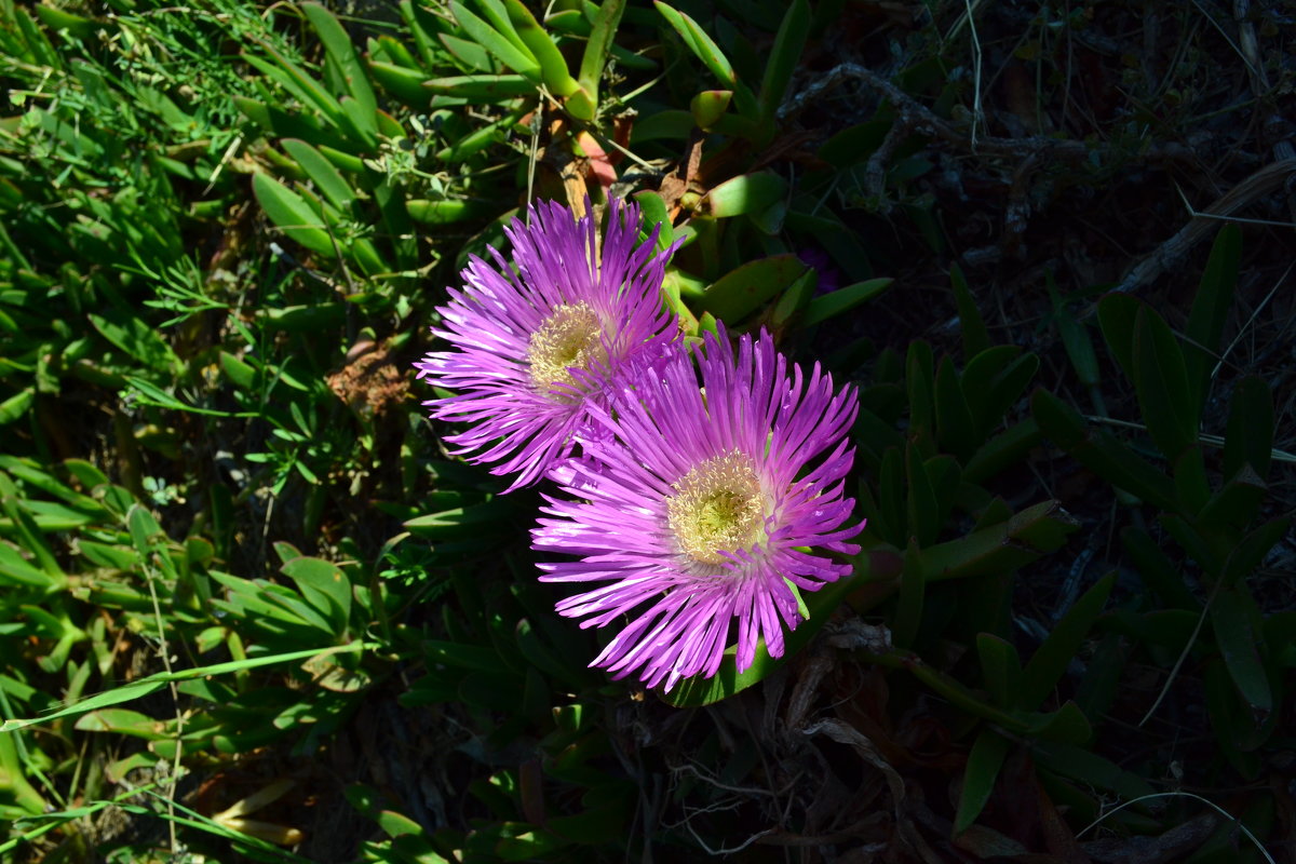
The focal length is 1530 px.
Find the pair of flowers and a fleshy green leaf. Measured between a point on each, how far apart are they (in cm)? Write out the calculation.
Pair of flowers: pixel (647, 444), depth ≈ 40.1 cm
Fleshy green leaf: pixel (1212, 310), depth ≈ 41.5 cm
Gap across the image ≈ 15.7 cm
Depth gap = 41.5 - 40.1 = 1.4 cm
Total distance = √(gap across the image² + depth gap²) = √(15.7² + 1.4²) = 15.8 cm
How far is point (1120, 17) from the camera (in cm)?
48.4
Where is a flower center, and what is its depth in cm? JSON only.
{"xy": [717, 508], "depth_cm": 40.7}
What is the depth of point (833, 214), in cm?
49.6
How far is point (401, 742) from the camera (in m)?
0.54
